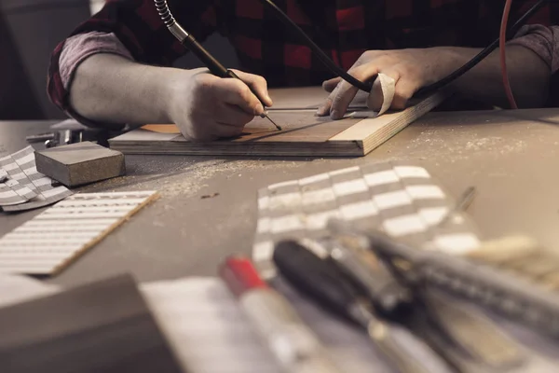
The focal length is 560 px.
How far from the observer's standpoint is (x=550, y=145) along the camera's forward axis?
722 mm

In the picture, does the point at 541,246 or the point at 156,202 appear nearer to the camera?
the point at 541,246

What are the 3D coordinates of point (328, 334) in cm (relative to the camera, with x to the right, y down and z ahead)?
(3, 9, 36)

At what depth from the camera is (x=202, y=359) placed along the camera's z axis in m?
0.34

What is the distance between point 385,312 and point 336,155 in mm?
446

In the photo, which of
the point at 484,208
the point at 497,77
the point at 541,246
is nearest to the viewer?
the point at 541,246

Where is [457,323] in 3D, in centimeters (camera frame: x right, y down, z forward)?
(10, 8, 32)

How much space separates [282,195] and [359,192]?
86 millimetres

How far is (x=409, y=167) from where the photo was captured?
60 centimetres

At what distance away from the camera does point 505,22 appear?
898 mm

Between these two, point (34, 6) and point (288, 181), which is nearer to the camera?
point (288, 181)

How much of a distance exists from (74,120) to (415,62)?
783 mm

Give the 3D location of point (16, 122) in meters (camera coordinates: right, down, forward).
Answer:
(-0.61, -0.15, 1.30)

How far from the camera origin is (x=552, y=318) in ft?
1.02

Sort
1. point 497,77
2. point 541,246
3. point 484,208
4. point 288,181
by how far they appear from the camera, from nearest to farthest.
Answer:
point 541,246
point 484,208
point 288,181
point 497,77

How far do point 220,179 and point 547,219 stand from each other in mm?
387

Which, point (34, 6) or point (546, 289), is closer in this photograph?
point (546, 289)

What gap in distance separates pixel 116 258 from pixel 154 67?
0.59m

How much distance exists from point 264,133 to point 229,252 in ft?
1.27

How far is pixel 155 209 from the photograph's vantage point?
643mm

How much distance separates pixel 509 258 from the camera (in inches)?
15.3

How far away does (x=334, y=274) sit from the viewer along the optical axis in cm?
38

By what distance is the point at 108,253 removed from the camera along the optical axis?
0.54m
